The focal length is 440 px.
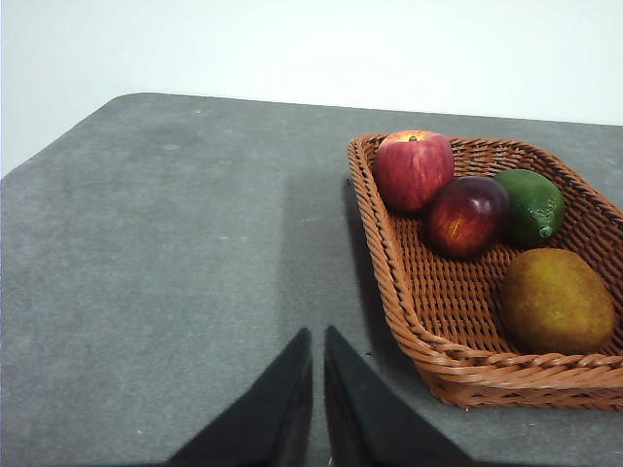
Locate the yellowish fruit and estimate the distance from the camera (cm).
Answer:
[557,301], 24.9 cm

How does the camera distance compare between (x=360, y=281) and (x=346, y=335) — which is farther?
(x=360, y=281)

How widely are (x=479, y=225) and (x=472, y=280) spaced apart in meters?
0.043

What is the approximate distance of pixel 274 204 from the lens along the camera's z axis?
42.2 centimetres

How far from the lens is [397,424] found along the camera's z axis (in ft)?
0.248

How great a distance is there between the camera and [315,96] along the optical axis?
70.0cm

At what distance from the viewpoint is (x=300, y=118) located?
64.9 cm

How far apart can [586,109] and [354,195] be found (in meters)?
0.511

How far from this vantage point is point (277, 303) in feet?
1.003

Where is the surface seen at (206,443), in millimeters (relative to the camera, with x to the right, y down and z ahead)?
(-18, 34, 72)

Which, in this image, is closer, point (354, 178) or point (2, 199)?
point (354, 178)

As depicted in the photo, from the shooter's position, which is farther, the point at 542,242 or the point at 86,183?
the point at 86,183

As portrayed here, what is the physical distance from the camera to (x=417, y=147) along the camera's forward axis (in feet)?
1.204

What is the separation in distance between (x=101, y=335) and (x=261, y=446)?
0.236 m

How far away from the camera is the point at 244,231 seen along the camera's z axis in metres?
0.380

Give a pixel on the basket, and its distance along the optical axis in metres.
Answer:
(389, 273), 0.245 metres

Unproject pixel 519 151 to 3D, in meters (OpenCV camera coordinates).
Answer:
(0.196, -0.081, 0.435)

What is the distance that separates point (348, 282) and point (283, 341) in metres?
0.076

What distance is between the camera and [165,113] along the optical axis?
2.048 feet
